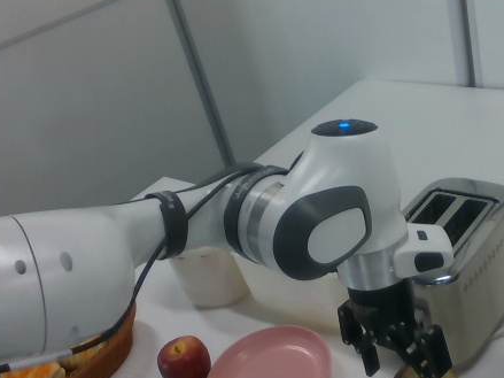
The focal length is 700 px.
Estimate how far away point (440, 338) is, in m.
0.79
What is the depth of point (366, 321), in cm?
78.5
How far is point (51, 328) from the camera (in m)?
0.51
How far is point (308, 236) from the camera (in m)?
0.65
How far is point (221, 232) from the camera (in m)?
0.72
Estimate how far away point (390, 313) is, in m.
0.77
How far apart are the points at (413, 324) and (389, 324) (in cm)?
3.6
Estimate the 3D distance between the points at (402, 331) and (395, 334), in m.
0.01
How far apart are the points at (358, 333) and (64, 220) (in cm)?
45.0
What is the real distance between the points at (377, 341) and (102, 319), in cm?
38.6
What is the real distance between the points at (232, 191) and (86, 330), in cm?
23.0
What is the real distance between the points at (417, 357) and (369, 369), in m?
0.10
